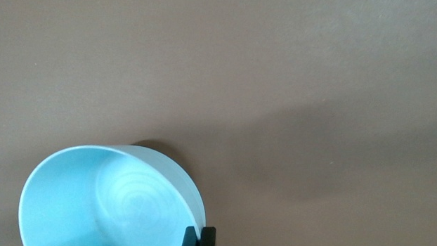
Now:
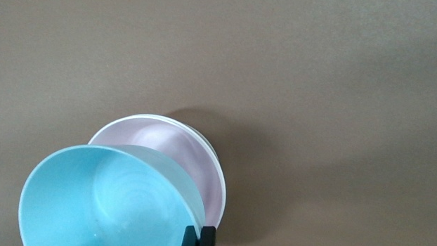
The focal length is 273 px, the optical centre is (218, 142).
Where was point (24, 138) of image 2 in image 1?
[40, 150]
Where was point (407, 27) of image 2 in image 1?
[277, 100]
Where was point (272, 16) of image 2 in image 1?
[200, 86]
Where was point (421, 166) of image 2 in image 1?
[288, 182]
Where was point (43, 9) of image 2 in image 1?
[57, 69]
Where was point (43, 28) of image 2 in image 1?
[56, 80]
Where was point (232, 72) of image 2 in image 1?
[176, 118]
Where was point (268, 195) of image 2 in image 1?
hidden
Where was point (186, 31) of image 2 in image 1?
[148, 90]
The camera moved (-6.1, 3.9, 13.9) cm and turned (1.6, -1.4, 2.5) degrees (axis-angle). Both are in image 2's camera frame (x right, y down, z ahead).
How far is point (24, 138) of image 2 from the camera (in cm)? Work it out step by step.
Same point in image 1: (40, 150)
Lens distortion: small
Without the rotation = (40, 150) rotated by (-1.6, 1.4, -2.5) degrees = (50, 165)
Parallax in y = 165 − 138 = 27 px
Pixels from centre = 165 − 142 = 23 px
Depth = (focal length × move down − pixels from centre × move ahead) / parallax = (273 × 3.9 − 23 × 13.9) / 27 = (1064.7 − 319.7) / 27 = 745 / 27 = 27.6 cm
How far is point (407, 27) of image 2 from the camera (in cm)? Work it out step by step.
Same point in image 1: (277, 100)
Lens distortion: small
Without the rotation = (277, 100) rotated by (-1.6, 1.4, -2.5) degrees = (282, 105)
Parallax in x = 282 − 407 = -125 px
Pixels from centre = 282 − 218 = 64 px
Depth = (focal length × move right − pixels from centre × move ahead) / parallax = (273 × (-6.1) − 64 × 13.9) / (-125) = (-1665.3 − 889.6) / (-125) = -2554.9 / (-125) = 20.4 cm
